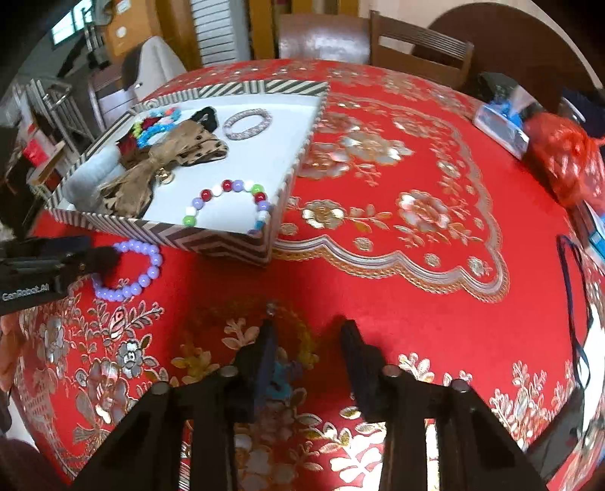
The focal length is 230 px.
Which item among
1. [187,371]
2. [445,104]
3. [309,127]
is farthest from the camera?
[445,104]

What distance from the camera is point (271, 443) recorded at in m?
0.10

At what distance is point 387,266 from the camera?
14.4 centimetres

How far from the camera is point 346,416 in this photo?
105 mm

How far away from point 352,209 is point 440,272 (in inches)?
3.06

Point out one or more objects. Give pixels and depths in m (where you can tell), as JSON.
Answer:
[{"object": "tray", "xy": [226, 237], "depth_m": 0.114}, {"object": "red bag", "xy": [567, 159]}]

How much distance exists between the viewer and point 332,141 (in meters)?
0.20

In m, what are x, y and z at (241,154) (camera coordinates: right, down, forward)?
(-0.058, -0.104, 0.191)

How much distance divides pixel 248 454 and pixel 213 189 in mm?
180

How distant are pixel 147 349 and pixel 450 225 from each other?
23.8 cm

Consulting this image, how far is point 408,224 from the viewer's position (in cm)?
15.9

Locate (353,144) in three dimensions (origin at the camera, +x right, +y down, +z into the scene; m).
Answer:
(0.047, -0.120, 0.201)

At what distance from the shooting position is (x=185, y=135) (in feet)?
0.54

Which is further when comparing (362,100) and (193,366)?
(362,100)

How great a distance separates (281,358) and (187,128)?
206mm

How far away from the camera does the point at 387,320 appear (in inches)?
5.06

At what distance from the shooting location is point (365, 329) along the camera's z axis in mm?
127

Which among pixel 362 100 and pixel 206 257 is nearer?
pixel 206 257
